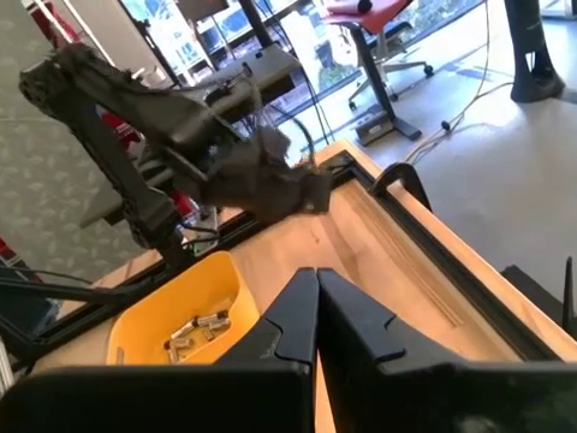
Prompt: Distance of point (11, 312) from the lens?
Response: Looks like 75.5 centimeters.

Prompt: quick check: point (541, 138) or point (158, 239) closer to cam?
Response: The closer one is point (158, 239).

Prompt: camera to point (188, 183) distance pls
Response: Close to 45.5 centimeters.

